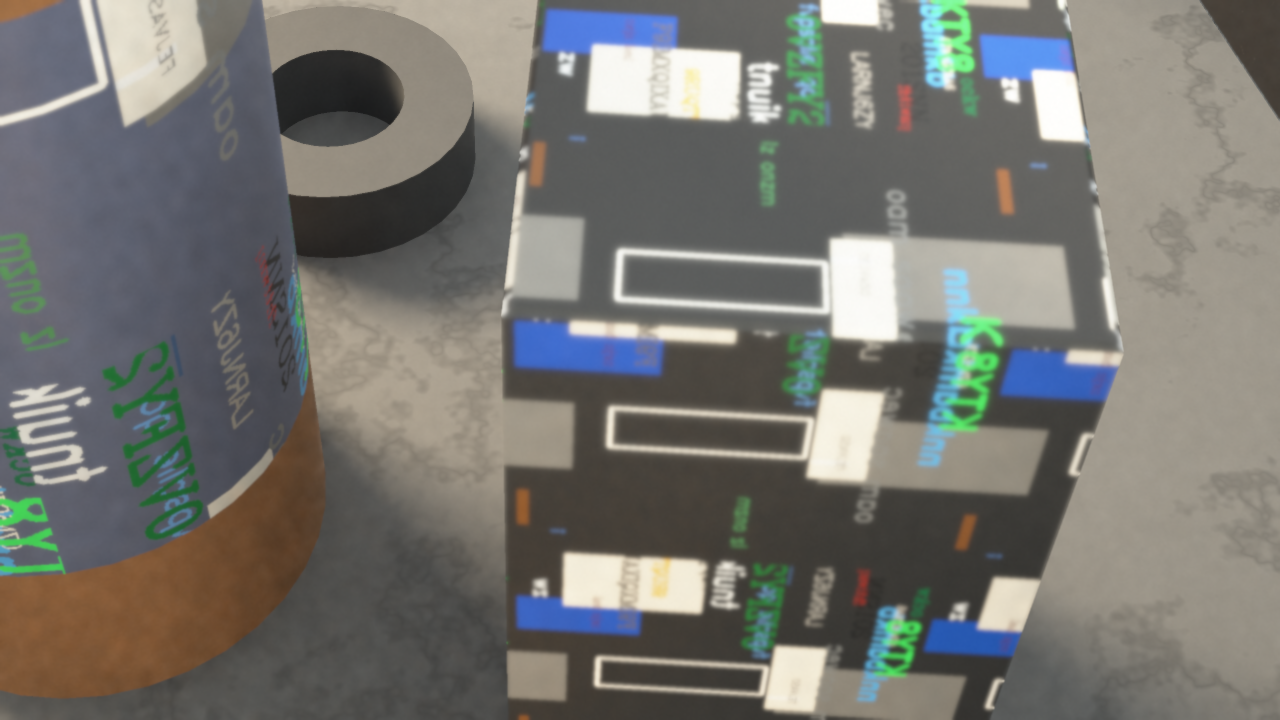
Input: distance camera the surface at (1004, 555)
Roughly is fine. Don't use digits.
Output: Twenty-three centimetres.
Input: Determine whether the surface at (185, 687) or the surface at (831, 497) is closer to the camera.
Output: The surface at (831, 497).
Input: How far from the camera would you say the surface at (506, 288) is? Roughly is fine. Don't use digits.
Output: Twenty centimetres.
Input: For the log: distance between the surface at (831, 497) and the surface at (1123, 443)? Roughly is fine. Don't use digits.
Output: Twenty centimetres.
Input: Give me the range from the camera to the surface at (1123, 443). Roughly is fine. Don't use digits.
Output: Forty centimetres.
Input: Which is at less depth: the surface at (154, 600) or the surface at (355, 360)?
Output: The surface at (154, 600).
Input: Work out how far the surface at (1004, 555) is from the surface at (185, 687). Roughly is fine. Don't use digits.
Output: Eighteen centimetres.
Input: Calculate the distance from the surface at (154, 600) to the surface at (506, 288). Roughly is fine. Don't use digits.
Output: Sixteen centimetres.
